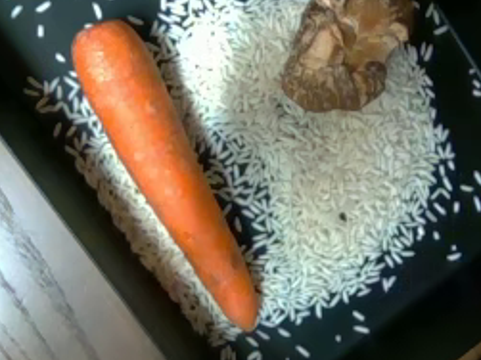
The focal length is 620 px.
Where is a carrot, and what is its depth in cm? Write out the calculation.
Location: (117, 71)
Endpoints: (94, 27), (245, 328)
Size in the image = sqrt((245 - 94)^2 + (328 - 27)^2) = 337 px
Actual size: about 13.3 cm
Distance from the camera = focal length * actual size / size in the image = 620 * 13.3 / 337 = 24.5 cm
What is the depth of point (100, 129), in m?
0.253
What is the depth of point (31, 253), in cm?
25.7
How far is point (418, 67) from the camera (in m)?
0.269
